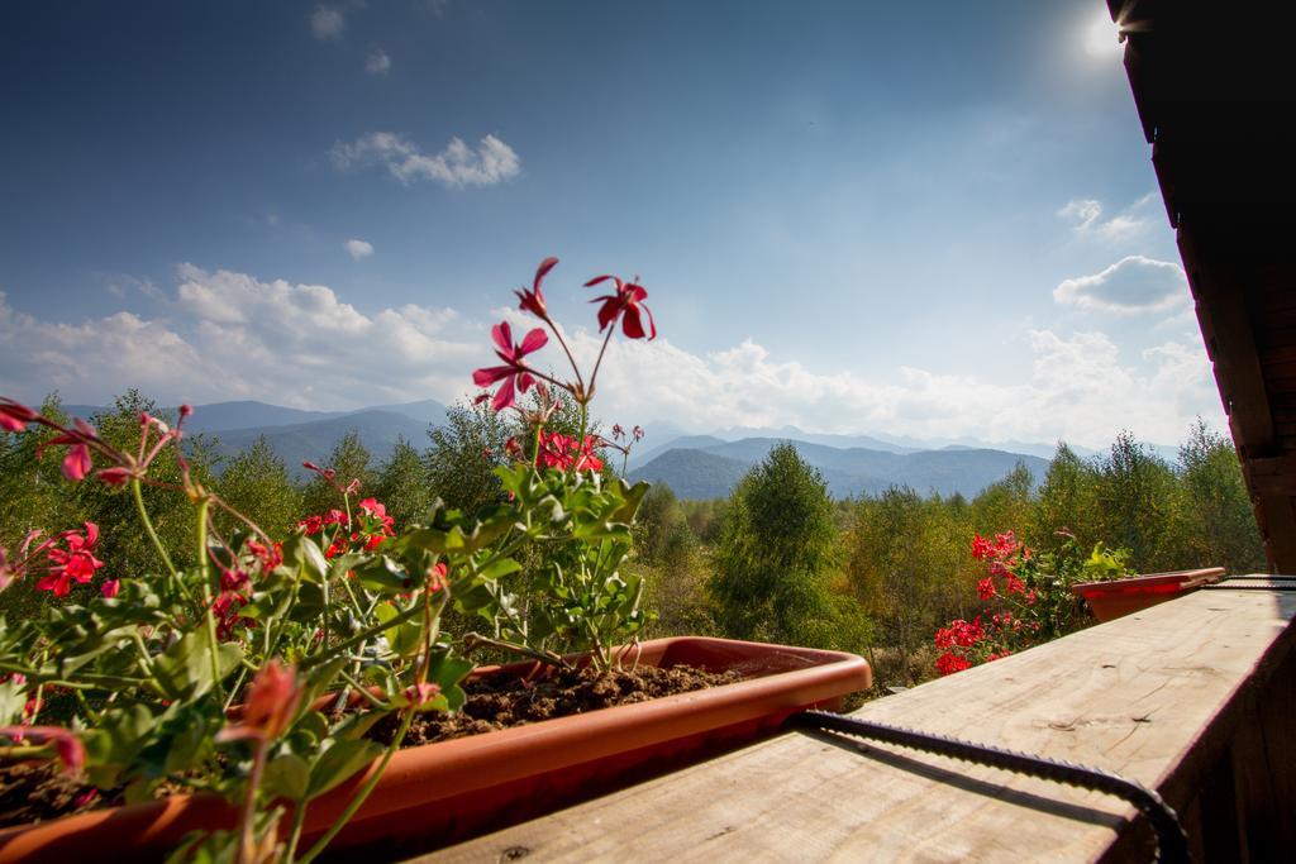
From this vantage point, how far off is the terracotta planter box at (1142,591)? No need to be exact.
Estimated at 4 feet.

